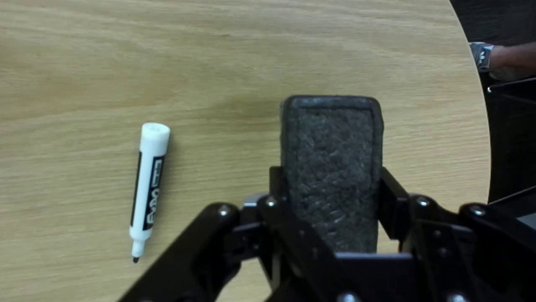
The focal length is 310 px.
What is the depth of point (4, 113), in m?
0.20
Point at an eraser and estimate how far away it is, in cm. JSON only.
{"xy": [333, 160], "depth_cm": 15.1}
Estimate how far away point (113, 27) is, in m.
0.19
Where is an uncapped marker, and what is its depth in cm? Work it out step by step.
Location: (148, 188)
Edges: (135, 191), (158, 194)
Size in the image = √((158 − 135)² + (194 − 191)²) = 23 px
True size ≈ 1.6 cm
Distance = focal length × true size ÷ size in the image = 310 × 1.6 ÷ 23 = 21.6 cm
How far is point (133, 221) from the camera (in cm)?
23.0
